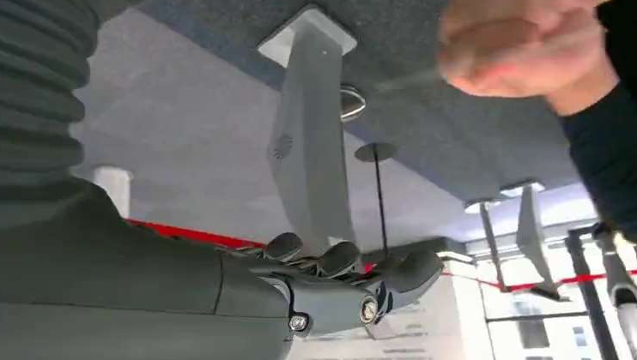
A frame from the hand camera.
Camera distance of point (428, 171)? 2.89 meters
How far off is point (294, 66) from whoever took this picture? 1.46 meters
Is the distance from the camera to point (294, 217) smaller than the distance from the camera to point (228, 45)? yep
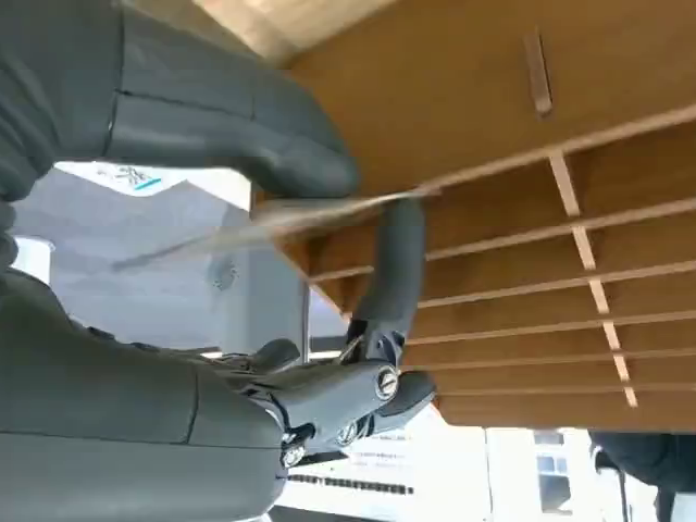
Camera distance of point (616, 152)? 0.13 meters
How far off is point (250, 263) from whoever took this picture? 1.39 meters
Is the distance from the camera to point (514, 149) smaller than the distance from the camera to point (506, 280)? yep
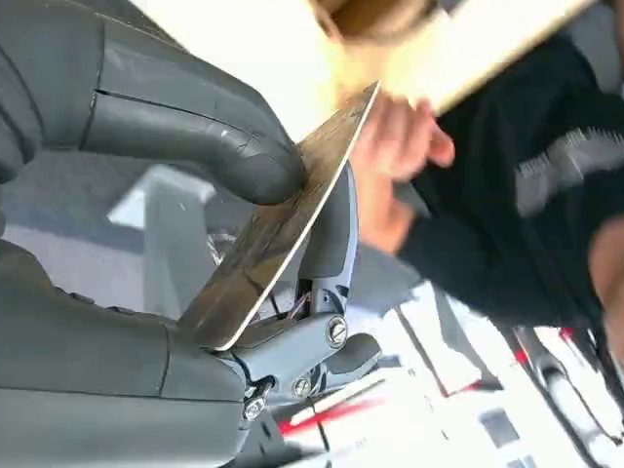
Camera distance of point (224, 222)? 1.94 meters
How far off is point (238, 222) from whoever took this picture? 1.98 meters
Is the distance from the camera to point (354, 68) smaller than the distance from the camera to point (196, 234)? yep
